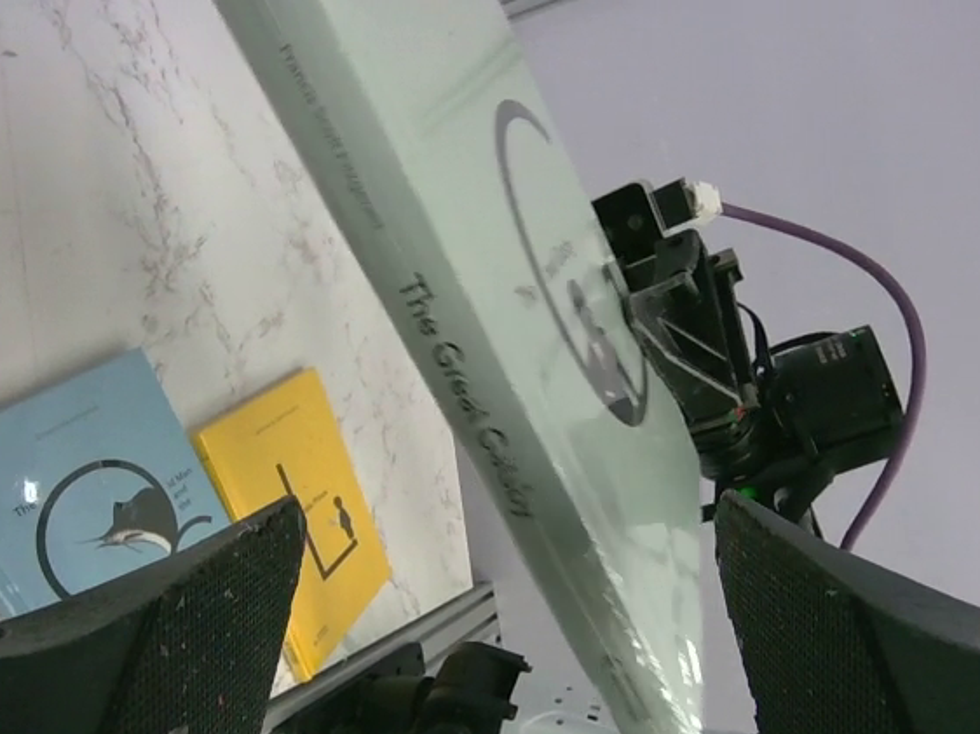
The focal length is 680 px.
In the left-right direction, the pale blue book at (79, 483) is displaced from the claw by 24.6 centimeters to the left.
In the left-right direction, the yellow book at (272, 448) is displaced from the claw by 18.7 centimeters to the left.
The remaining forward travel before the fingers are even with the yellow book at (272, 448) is 24.3 centimeters.
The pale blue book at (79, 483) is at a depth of 38.6 centimeters.
